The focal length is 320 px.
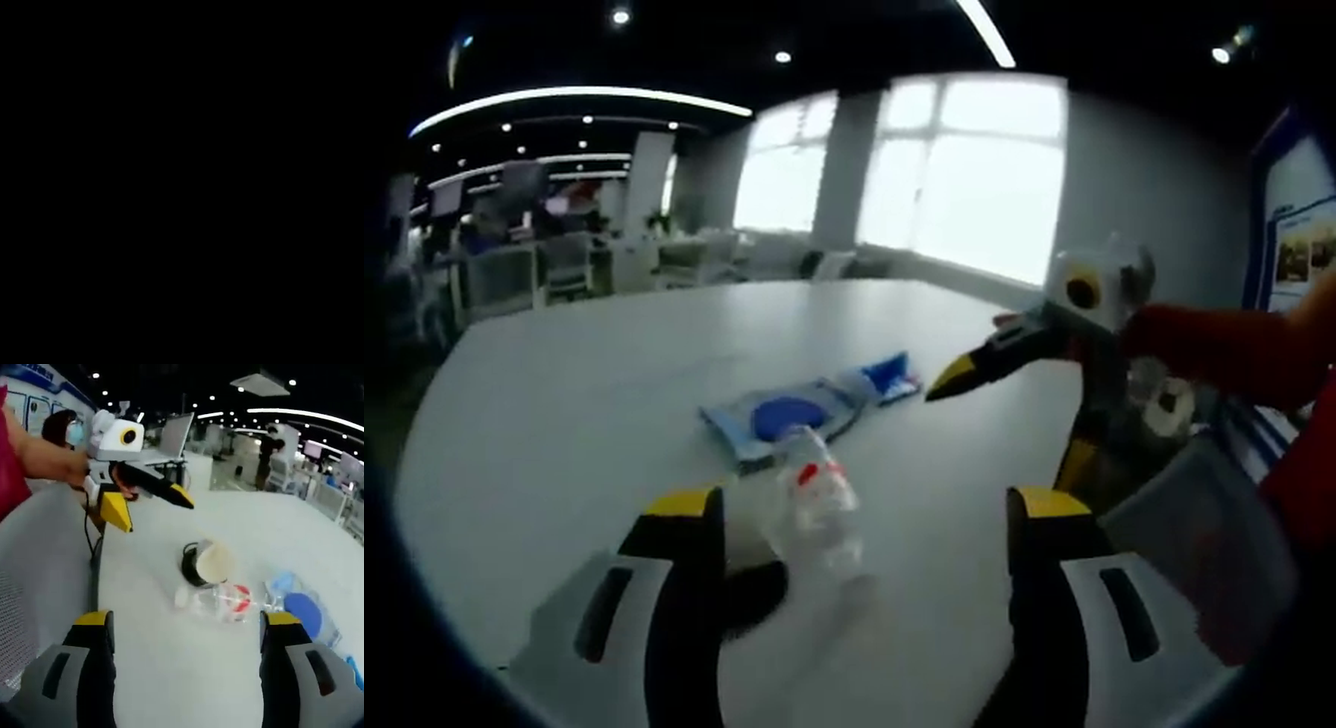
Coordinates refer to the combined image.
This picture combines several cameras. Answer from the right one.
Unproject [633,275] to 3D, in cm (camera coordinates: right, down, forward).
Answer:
(-212.6, -75.3, 236.9)

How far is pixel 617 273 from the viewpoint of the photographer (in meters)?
2.24

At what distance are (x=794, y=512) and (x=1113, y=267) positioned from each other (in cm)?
33.2

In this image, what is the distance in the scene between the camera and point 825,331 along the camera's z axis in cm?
79.1

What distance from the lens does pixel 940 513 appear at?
29.8 cm

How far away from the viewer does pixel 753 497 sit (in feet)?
0.91

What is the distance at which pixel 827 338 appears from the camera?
0.74 meters

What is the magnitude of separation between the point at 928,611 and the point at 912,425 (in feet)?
0.93

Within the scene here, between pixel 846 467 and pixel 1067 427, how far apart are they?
1.434 ft

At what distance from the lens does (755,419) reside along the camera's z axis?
1.230 ft

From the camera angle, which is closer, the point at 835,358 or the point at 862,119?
the point at 835,358

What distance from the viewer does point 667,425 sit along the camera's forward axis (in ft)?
1.12

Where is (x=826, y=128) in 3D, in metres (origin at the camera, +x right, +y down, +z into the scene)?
(-0.407, -2.540, 2.919)

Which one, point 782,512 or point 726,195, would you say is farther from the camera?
point 726,195

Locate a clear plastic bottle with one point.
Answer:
(817,509)

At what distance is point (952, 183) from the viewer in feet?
7.48

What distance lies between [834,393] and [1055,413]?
0.44 meters

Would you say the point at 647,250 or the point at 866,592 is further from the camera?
the point at 647,250
